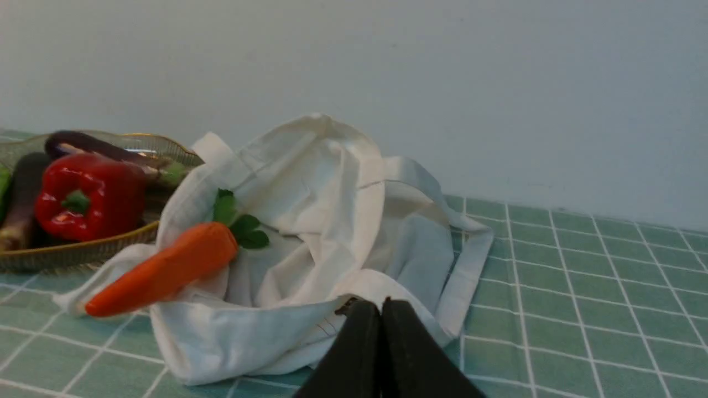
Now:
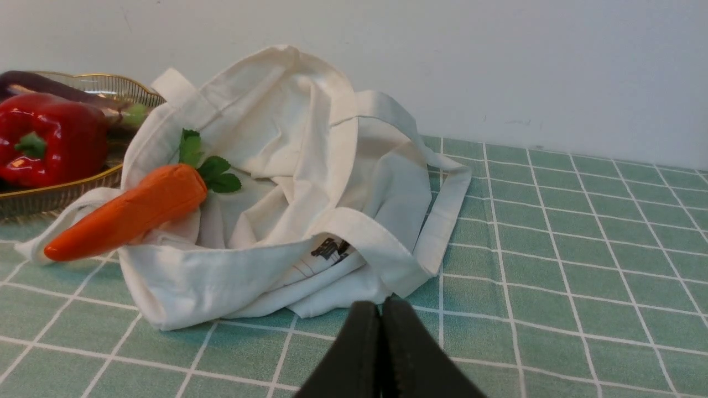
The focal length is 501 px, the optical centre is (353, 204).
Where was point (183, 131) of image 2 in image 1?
[219, 191]
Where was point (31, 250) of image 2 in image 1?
[68, 302]
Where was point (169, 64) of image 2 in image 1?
[208, 127]
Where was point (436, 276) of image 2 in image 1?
[457, 338]
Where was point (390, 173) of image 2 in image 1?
[413, 234]
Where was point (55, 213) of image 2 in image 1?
[91, 266]
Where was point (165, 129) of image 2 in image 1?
[202, 188]
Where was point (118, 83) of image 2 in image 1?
[158, 142]
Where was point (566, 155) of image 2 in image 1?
[589, 218]
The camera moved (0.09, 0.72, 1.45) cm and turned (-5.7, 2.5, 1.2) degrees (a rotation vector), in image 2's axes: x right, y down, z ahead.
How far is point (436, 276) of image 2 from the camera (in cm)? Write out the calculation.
Match in image 1: (457, 338)
Lens distortion: small
Without the rotation = (457, 338) rotated by (5.7, -2.5, -1.2) degrees = (435, 283)
Disparity in y = 283 - 276 = 7 px, too small to triangulate
Depth: about 37.9 cm
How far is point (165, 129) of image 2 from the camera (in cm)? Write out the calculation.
Match in image 1: (202, 188)
Lens distortion: small
Without the rotation = (202, 188) rotated by (5.7, -2.5, -1.2) degrees = (176, 141)
Disparity in y = 141 - 129 = 12 px
Pixels from centre = 141 - 204 = -63 px
Depth = (focal length * move down - pixels from centre * move ahead) / disparity = (501 * 0.72 - (-63) * 1.45) / 12 = (360.72 - (-91.35)) / 12 = 452.07 / 12 = 37.7 cm
